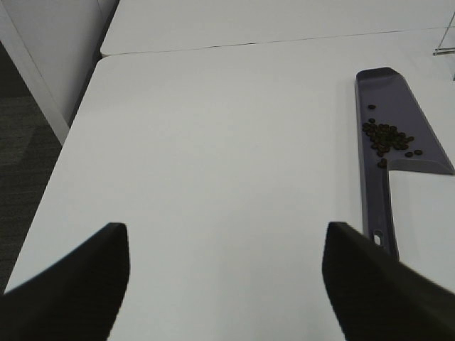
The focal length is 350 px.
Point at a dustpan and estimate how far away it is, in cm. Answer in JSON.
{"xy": [398, 114], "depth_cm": 53.0}
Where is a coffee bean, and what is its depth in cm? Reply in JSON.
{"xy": [387, 138], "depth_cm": 49.5}
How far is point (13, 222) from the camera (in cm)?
117.9
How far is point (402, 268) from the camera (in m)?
0.089
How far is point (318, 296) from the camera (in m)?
0.365
